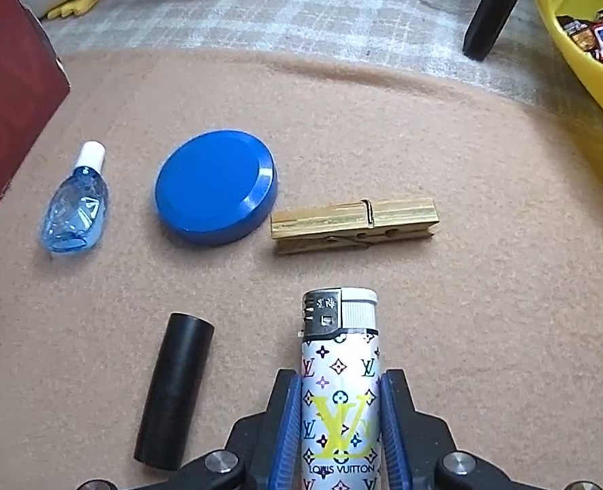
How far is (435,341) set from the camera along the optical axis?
137 millimetres

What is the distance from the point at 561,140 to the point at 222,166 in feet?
0.52

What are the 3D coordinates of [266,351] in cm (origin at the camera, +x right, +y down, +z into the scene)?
(-1.2, 3.7, 14.3)

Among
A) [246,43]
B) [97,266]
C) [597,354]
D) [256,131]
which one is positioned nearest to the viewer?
[597,354]

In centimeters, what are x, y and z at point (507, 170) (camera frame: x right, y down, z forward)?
(8.9, -3.4, 16.6)

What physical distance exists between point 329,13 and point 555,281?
0.20 metres

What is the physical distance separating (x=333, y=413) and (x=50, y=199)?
174 millimetres

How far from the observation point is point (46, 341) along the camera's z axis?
153mm

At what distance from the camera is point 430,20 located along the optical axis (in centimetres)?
22.2

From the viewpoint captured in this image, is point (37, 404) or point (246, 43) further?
point (246, 43)

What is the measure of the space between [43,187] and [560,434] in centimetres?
25.9

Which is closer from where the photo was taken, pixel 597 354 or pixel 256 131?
pixel 597 354

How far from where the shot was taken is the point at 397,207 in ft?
0.49

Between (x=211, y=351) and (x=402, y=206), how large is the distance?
0.09 m

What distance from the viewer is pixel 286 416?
97mm

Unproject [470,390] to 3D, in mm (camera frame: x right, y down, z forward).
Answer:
(57, 49, 128)

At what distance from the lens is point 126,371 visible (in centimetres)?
14.4

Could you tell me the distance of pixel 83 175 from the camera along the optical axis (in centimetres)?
17.5

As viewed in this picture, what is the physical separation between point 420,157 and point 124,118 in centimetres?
15.3

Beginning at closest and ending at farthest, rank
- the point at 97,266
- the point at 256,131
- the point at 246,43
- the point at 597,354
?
the point at 597,354 < the point at 97,266 < the point at 256,131 < the point at 246,43

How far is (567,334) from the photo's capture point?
132 millimetres

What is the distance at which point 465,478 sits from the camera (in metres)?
0.07

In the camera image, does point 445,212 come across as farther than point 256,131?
No
